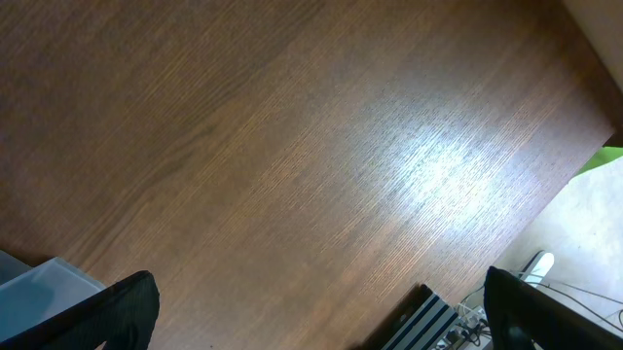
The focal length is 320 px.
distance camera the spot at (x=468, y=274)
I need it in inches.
16.3 in
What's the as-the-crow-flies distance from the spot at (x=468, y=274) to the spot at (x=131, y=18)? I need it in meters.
0.485 m
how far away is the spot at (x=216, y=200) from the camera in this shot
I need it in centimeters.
33.9 cm
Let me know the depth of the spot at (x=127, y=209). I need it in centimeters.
32.3 cm
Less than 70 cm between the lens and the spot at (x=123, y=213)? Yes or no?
yes
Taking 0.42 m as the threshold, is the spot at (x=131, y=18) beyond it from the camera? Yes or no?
no
